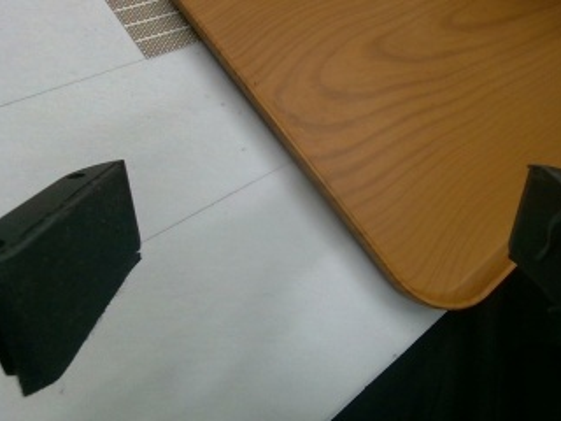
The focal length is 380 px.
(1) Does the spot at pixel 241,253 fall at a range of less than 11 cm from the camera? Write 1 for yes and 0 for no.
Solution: 0
